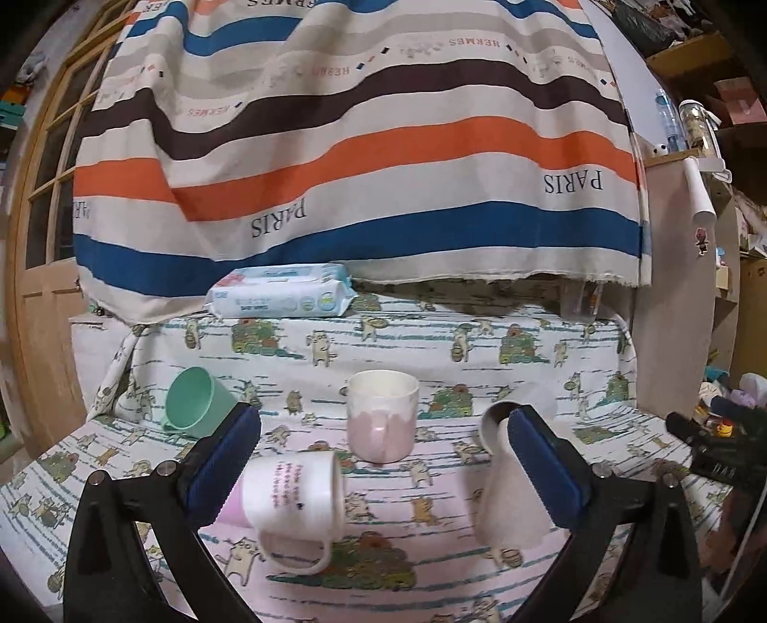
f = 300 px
the white mug at 382,398 width (real) - 8 centimetres.
range the green cup at 198,403 to the white mug at 382,398 - 27 centimetres.
